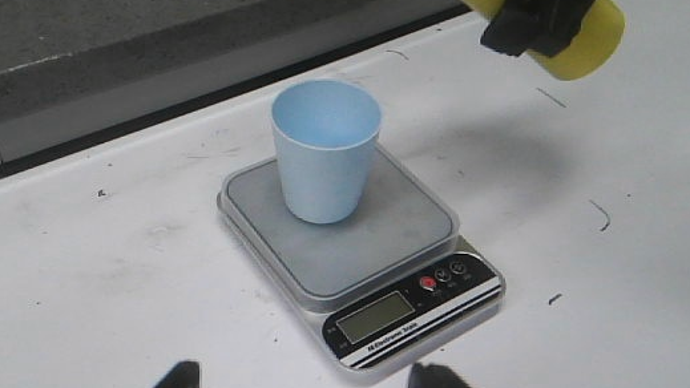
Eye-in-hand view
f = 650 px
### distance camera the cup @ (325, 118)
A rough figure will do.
18 in, roughly.

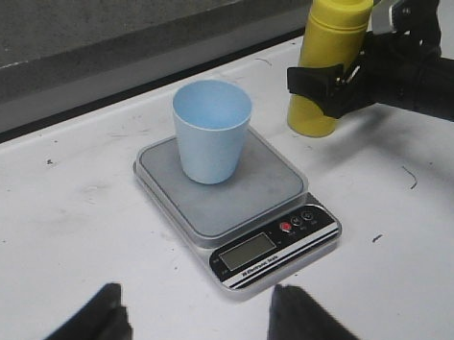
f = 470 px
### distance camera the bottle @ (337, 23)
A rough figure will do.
19 in, roughly.

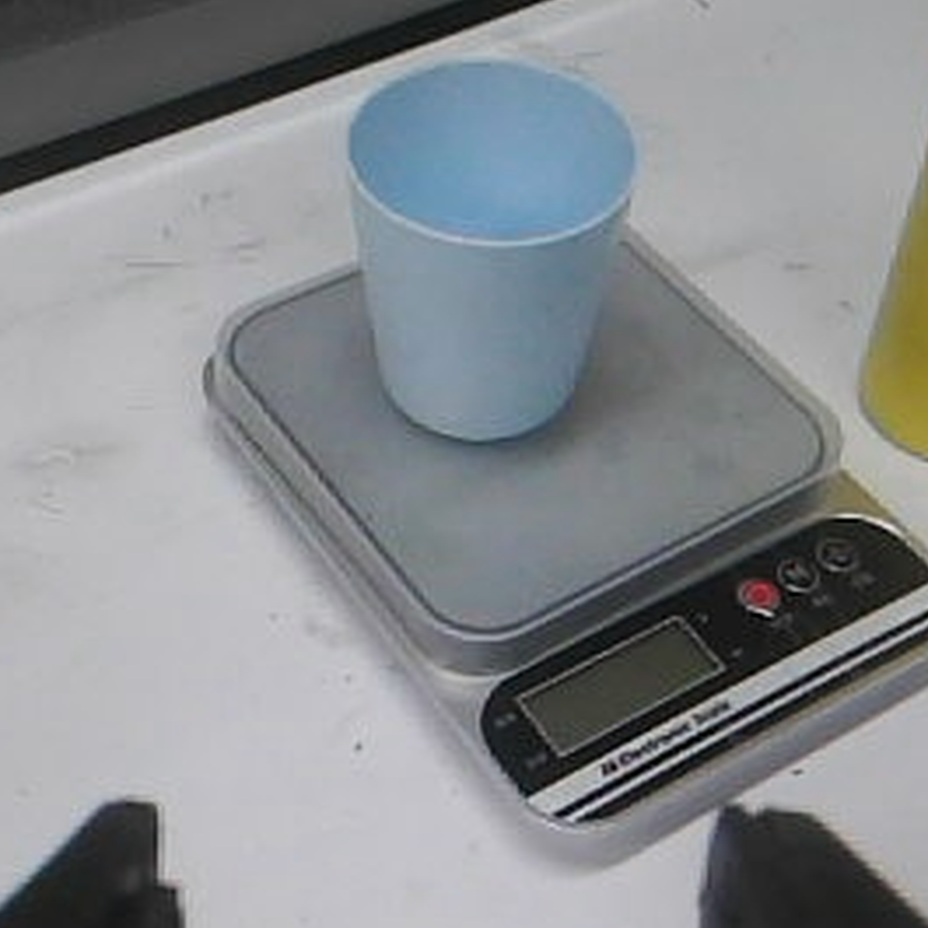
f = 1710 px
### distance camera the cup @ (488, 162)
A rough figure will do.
18 in, roughly.

